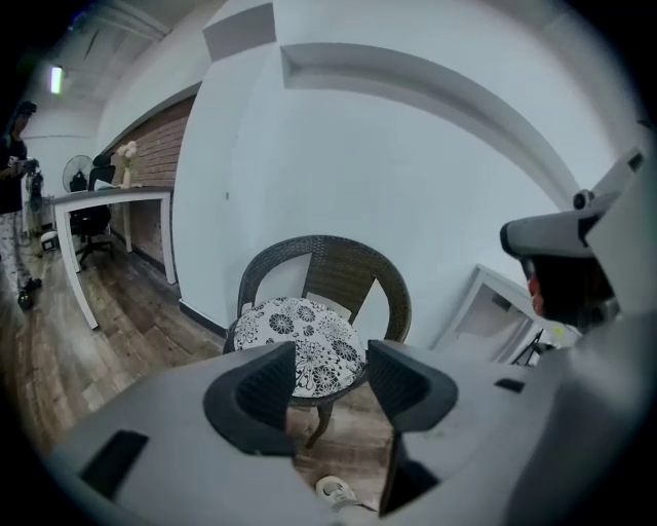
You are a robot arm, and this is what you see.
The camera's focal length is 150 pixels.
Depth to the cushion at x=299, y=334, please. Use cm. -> around 45.3 cm
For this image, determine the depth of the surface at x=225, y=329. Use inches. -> around 28.0 in
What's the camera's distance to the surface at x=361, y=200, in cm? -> around 60.2 cm
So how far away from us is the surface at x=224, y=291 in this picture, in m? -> around 0.642 m
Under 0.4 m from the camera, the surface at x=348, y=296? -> no
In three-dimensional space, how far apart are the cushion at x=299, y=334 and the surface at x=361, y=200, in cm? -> around 54.9 cm
